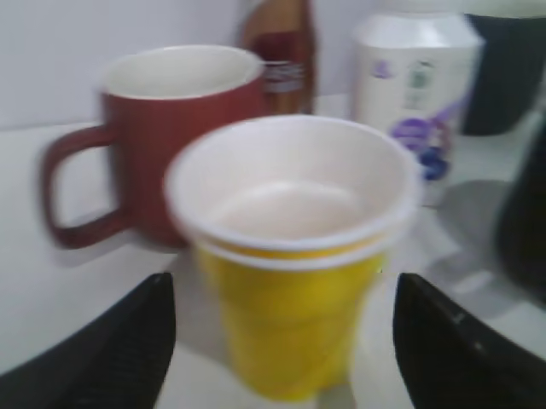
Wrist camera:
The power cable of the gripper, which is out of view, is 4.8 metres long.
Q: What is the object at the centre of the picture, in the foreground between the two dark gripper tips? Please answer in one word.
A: Cup
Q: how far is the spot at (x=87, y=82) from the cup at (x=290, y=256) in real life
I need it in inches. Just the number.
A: 13
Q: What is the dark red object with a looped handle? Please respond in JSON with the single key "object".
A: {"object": "mug"}
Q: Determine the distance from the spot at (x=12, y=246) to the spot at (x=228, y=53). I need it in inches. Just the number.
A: 6
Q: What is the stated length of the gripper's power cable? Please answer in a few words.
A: 4.8 metres
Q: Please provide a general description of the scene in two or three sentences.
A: Several household items stand close together on a pale, smooth surface, with a light background behind them. The dark tips of a gripper are visible along the lower edge, on either side of the nearest item. The image is rather blurry.
